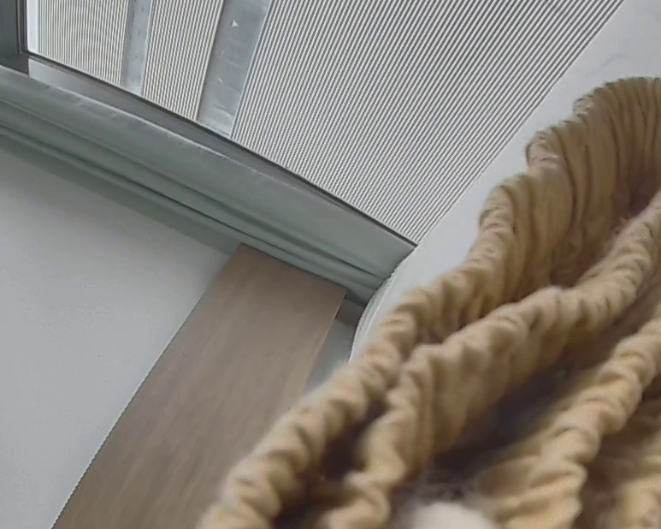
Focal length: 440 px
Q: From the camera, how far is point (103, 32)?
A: around 1.32m
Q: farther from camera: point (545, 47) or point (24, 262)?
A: point (24, 262)
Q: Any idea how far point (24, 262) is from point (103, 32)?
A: around 0.78m
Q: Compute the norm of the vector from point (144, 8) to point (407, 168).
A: around 0.91m
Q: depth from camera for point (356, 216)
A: around 1.33m
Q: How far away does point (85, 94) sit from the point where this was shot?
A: around 1.38m
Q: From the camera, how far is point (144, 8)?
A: around 1.22m
